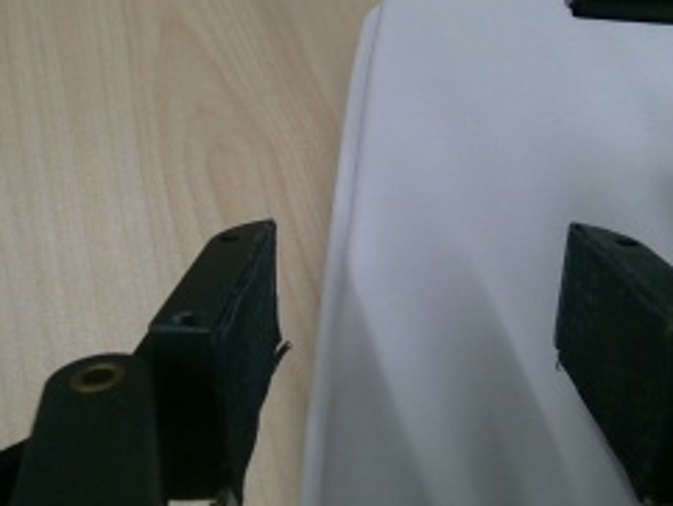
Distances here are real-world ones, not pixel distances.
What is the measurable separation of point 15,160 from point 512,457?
6.07 inches

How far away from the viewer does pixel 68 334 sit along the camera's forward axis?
157mm

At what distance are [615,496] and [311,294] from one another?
82 millimetres

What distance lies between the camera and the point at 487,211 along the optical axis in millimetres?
135

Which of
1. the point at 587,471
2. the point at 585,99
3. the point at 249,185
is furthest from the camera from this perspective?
the point at 249,185

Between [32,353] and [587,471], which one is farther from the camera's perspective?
[32,353]

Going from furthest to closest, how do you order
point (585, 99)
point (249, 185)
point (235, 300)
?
point (249, 185) → point (585, 99) → point (235, 300)

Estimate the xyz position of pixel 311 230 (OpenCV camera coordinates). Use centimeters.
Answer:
(-0.7, -0.6, 16.5)

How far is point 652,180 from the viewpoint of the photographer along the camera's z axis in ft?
0.45

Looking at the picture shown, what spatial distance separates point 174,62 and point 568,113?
118mm

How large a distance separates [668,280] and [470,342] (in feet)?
0.17

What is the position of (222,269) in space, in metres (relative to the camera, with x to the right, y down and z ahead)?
(-0.016, 0.002, 0.085)

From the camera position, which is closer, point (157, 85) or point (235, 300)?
point (235, 300)

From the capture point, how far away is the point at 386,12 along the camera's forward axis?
0.514 ft

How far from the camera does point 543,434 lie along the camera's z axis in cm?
11.7

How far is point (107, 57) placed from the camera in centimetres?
18.9

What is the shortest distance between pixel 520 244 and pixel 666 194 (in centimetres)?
3.7

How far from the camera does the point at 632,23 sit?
15.2cm

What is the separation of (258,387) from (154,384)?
1.9 centimetres

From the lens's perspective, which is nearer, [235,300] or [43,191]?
[235,300]

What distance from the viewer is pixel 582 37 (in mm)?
151

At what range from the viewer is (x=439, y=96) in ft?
0.48

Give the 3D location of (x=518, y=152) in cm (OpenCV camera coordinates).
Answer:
(4.3, -2.4, 14.0)
